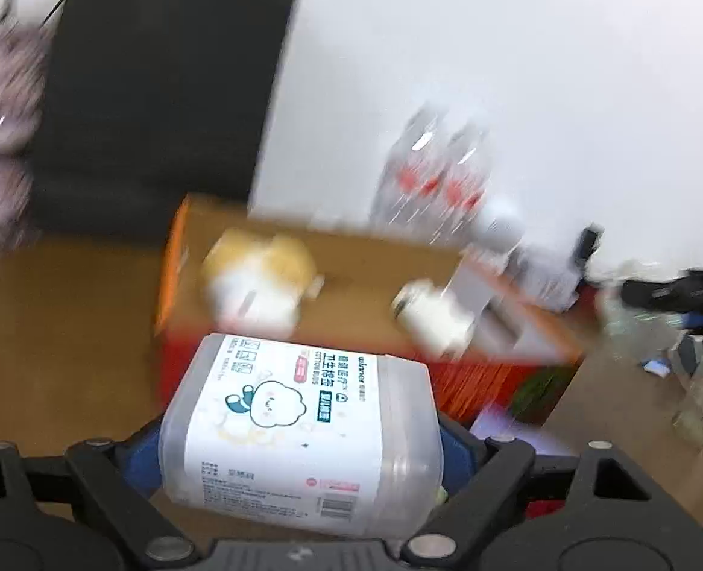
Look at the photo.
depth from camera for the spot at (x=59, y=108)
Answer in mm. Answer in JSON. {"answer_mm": 369}
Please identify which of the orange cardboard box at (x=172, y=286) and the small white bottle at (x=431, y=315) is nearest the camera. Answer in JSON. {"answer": "orange cardboard box"}
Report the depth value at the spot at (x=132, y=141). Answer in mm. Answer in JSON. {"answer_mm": 408}
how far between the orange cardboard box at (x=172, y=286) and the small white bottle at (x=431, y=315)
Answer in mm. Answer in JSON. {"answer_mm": 261}
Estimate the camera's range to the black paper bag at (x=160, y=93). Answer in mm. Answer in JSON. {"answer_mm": 396}
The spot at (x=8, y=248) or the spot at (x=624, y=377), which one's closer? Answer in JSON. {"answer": "spot at (x=8, y=248)"}
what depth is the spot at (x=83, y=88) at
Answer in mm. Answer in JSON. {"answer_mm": 370}
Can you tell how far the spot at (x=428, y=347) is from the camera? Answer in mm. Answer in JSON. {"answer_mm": 415}
